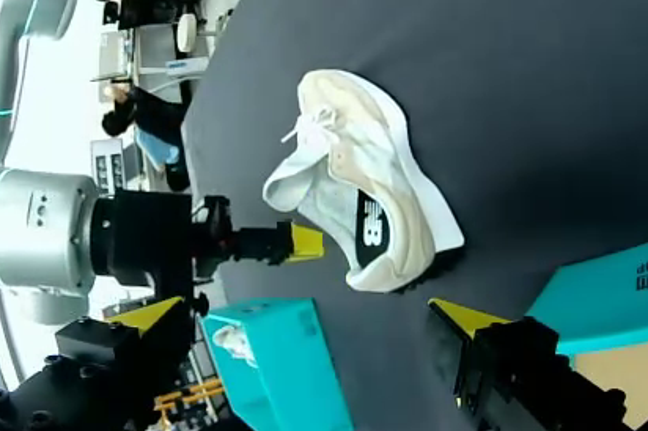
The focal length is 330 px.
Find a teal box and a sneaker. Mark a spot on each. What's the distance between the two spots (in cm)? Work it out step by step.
Teal box: at (290, 398), depth ≈ 48.5 cm
Sneaker: at (353, 178), depth ≈ 30.6 cm
Difference across the image ≈ 38.6 cm
Depth difference = 48.5 − 30.6 = 17.9 cm
Straight-line distance = √(difference across the image² + depth difference²) = √(38.6² + 17.9²) = 42.5 cm
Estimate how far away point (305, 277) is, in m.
0.59
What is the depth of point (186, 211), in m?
0.23
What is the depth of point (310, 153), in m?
0.32
